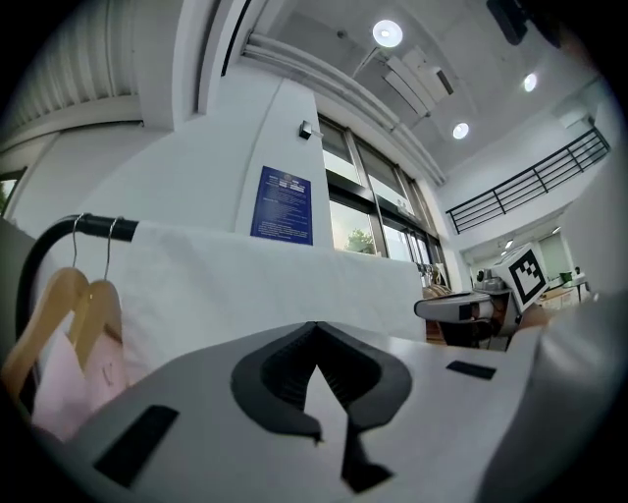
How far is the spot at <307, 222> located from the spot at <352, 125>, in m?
Around 3.041 meters, point to point.
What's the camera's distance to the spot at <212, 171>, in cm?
Depth: 58.8 centimeters.
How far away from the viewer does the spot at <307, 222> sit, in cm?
Close to 76.3 centimeters.
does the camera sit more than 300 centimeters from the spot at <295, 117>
no
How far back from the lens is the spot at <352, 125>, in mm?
About 2434 millimeters.
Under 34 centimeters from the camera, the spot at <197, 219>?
no
